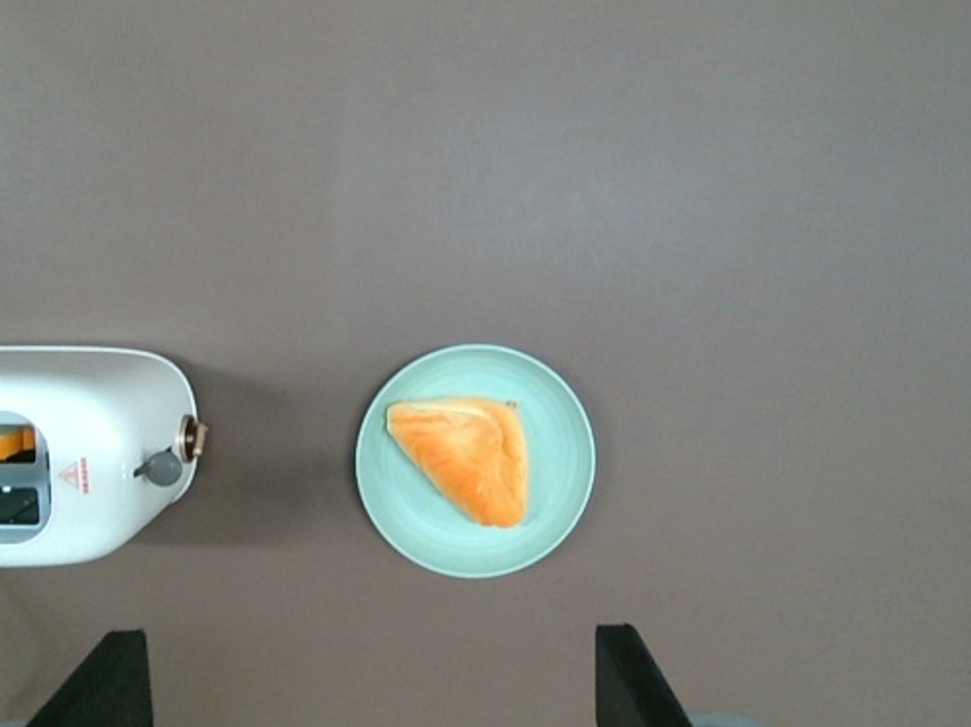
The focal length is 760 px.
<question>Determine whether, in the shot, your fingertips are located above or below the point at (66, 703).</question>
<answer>Above.</answer>
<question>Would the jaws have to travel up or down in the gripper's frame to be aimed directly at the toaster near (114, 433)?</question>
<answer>Down.</answer>
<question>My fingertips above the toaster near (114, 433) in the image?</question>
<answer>No.</answer>
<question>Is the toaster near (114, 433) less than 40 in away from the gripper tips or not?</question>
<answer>Yes.</answer>
